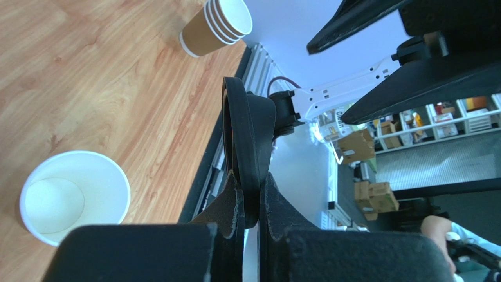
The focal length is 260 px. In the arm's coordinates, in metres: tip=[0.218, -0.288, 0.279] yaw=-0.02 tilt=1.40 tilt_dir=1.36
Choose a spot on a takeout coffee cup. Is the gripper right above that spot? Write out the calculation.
Takeout coffee cup: pixel (74, 199)
Where the gripper would land: (116, 211)
Gap right in the image ≈ -0.021 m
Gap up in the image ≈ 0.020 m
Image right, in the arm's axes = (cos(yaw), sin(yaw)) = (cos(-0.02), sin(-0.02)) = (1.000, -0.020)
Image up, in the arm's axes = (-sin(yaw), cos(yaw)) = (0.020, 1.000)
Move = gap right × image right + gap up × image up = -0.021 × (1.000, -0.020) + 0.020 × (0.020, 1.000) = (-0.021, 0.020) m
New position = tip + move = (0.218, -0.288) + (-0.021, 0.020) = (0.197, -0.268) m
Length of the move = √((-0.021)² + 0.020²) = 0.029 m
Lined up (within 0.02 m)? 0.029 ≥ 0.02, so no
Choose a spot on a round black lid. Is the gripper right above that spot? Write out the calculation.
Round black lid: pixel (247, 135)
Where the gripper would land: (116, 211)
Gap right in the image ≈ -0.034 m, after correcting for the viewing angle (in raw pixels, the point is right of the landing spot)
Gap up in the image ≈ 0.004 m
Image right, in the arm's axes = (cos(yaw), sin(yaw)) = (cos(-0.02), sin(-0.02)) = (1.000, -0.020)
Image up, in the arm's axes = (-sin(yaw), cos(yaw)) = (0.020, 1.000)
Move = gap right × image right + gap up × image up = -0.034 × (1.000, -0.020) + 0.004 × (0.020, 1.000) = (-0.034, 0.005) m
New position = tip + move = (0.218, -0.288) + (-0.034, 0.005) = (0.184, -0.283) m
Length of the move = √((-0.034)² + 0.005²) = 0.034 m
Lined up (within 0.02 m)? 0.034 ≥ 0.02, so no
